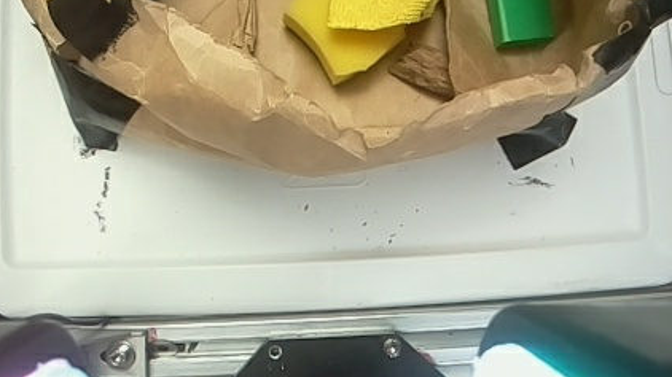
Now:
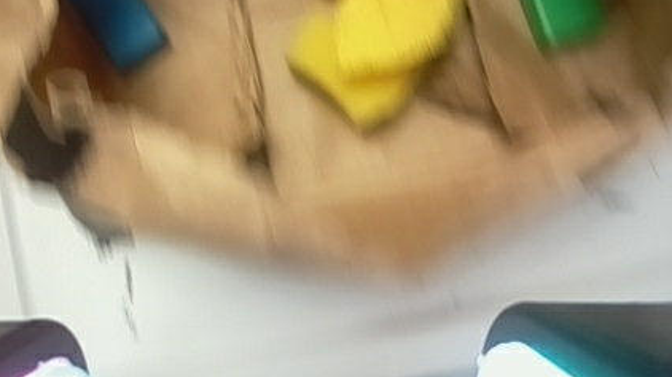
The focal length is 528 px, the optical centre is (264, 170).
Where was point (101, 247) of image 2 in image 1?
[85, 150]
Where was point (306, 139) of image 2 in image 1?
[287, 87]
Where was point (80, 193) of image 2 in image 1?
[107, 62]
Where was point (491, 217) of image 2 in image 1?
[439, 121]
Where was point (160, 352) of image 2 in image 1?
[122, 253]
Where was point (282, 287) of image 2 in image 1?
[244, 211]
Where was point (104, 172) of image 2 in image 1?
[134, 45]
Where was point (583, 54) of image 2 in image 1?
[529, 58]
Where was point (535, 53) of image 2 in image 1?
[491, 50]
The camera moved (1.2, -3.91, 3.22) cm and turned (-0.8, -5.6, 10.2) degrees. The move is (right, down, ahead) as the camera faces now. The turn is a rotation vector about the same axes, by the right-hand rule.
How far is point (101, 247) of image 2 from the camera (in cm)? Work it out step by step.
In image 1: (85, 150)
Lens distortion: small
With the camera's turn undone = (85, 150) rotated by (0.8, 5.6, -10.2) degrees = (139, 170)
Disparity in y = 170 - 247 = -77 px
Pixels from centre = 170 - 170 = 0 px
Depth = (focal length × move down - pixels from centre × move ahead) / disparity = (528 × (-3.91) - 0 × 3.22) / (-77) = (-2064.48 - 0) / (-77) = -2064.48 / (-77) = 26.8 cm
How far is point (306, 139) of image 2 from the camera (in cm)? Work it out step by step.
In image 1: (287, 87)
Lens distortion: small
With the camera's turn undone = (287, 87) rotated by (0.8, 5.6, -10.2) degrees = (323, 71)
Disparity in y = 71 - 139 = -68 px
Pixels from centre = 71 - 170 = -99 px
Depth = (focal length × move down - pixels from centre × move ahead) / disparity = (528 × (-3.91) - (-99) × 3.22) / (-68) = (-2064.48 - (-318.78)) / (-68) = -1745.7 / (-68) = 25.7 cm
